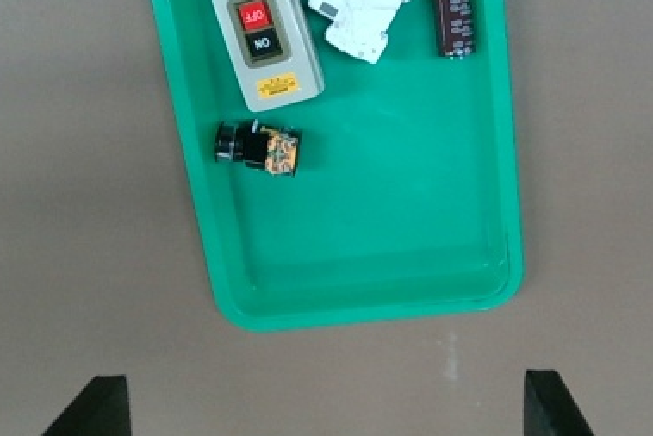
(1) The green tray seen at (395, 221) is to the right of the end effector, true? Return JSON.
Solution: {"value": true}
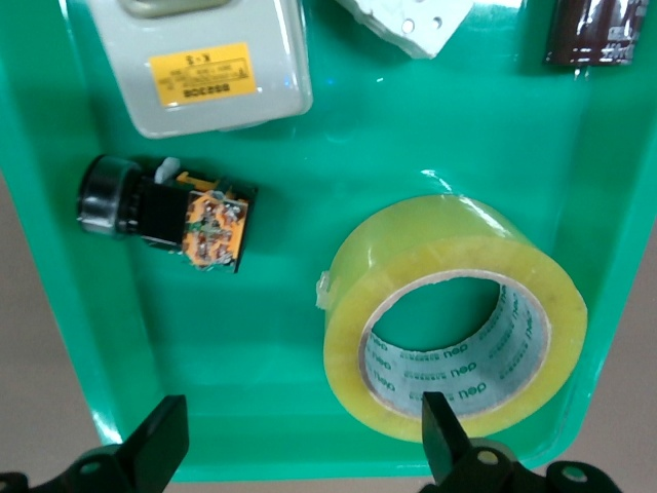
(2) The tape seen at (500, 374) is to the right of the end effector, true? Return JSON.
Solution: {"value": true}
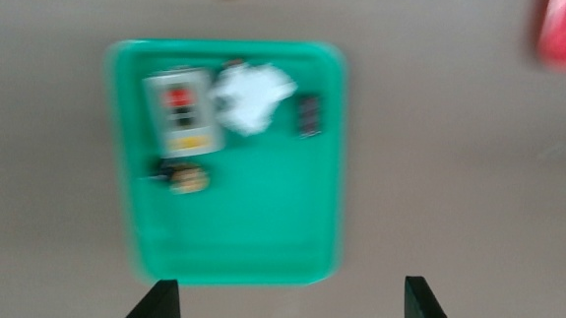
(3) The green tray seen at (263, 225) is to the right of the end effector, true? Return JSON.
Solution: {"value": false}
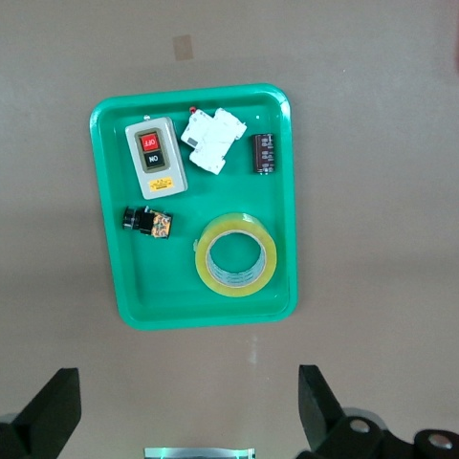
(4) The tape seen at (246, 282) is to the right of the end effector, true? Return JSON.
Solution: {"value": true}
